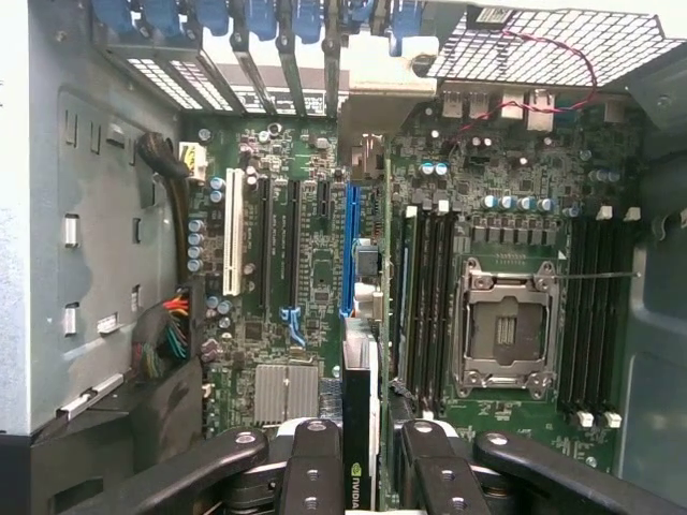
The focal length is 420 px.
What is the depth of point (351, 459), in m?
0.120
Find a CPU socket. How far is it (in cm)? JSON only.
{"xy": [507, 311], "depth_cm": 30.5}
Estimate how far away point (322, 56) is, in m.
0.193
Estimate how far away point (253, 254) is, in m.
0.298
